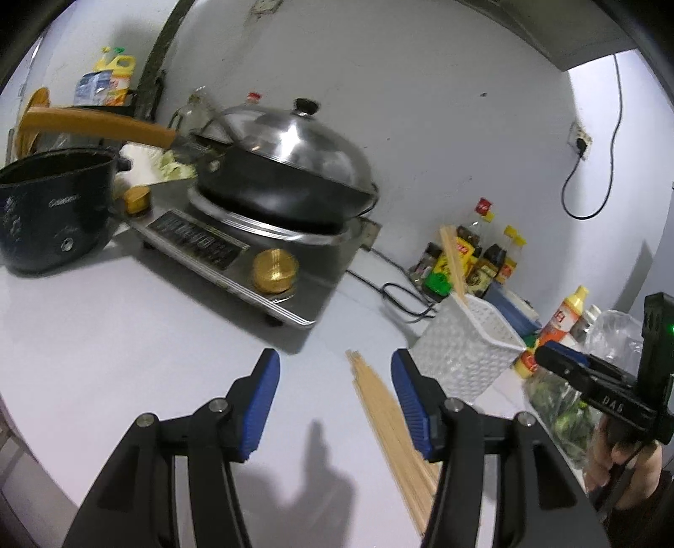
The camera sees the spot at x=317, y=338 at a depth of 12 inches.
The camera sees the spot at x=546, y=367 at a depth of 6 inches.
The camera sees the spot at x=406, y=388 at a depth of 4 inches.
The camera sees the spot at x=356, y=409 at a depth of 10 inches.
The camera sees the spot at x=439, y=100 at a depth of 19 inches.
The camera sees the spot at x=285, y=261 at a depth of 9 inches.
